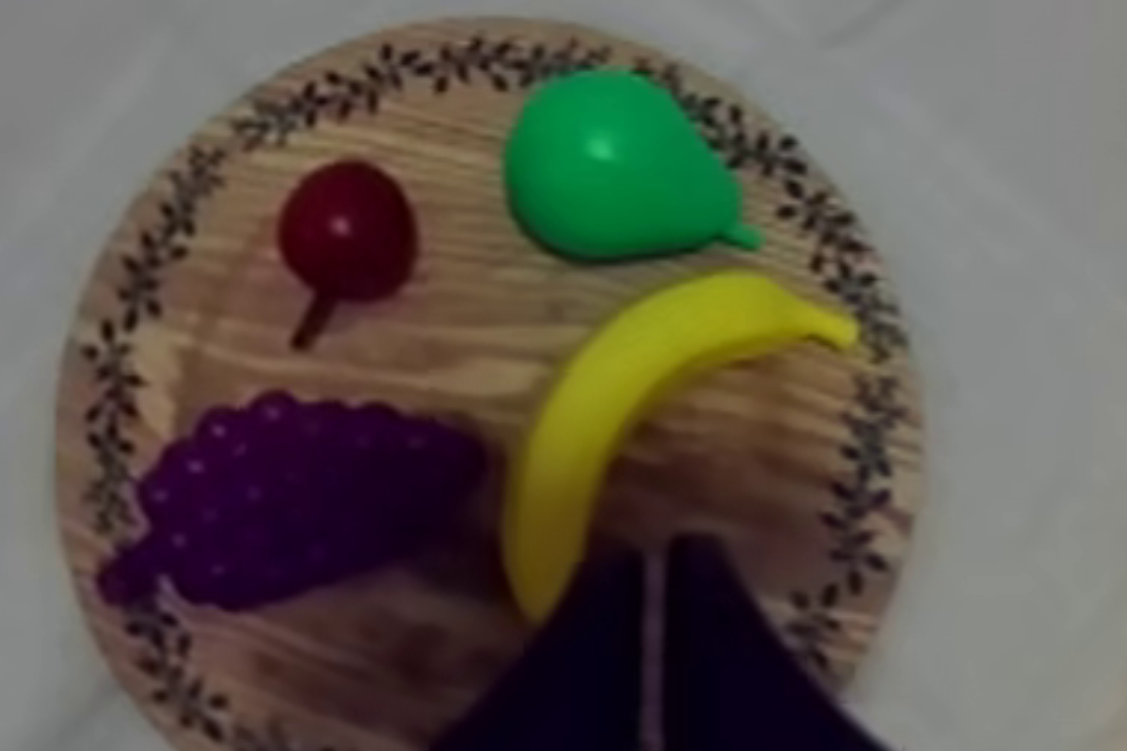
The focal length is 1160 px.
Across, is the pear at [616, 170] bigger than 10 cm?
no
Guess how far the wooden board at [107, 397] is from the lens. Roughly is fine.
Estimated at 37 cm.
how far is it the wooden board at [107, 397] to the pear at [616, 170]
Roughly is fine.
Somewhere around 20 cm.
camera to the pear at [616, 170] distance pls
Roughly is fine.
Approximately 36 cm.
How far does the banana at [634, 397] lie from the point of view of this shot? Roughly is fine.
The camera is 36 cm from the banana at [634, 397].
